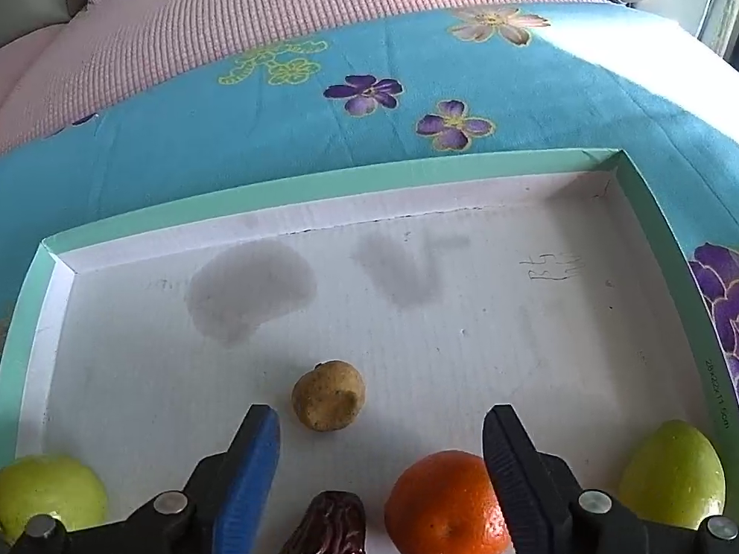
If you traced a finger across the picture starting from its left side, would it hit the small tan fruit at (328, 395) after the green fruit at (673, 483)? Answer in JSON.
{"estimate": "no"}

In a top-to-bottom list of what's in the photo, would the orange at (448, 524) be placed ahead of the small tan fruit at (328, 395)? Answer in JSON.
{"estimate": "no"}

Would pulling the green fruit at (673, 483) to the right bring it closer to the centre of the photo? Answer in JSON.
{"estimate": "no"}

If the picture loses rows of pixels from its top, does the orange at (448, 524) outlast the small tan fruit at (328, 395)? Answer in JSON.
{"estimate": "yes"}

If you scanned the image starting at its right edge, which would you reach last, the orange at (448, 524) or the small tan fruit at (328, 395)? Answer in JSON.
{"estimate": "the small tan fruit"}

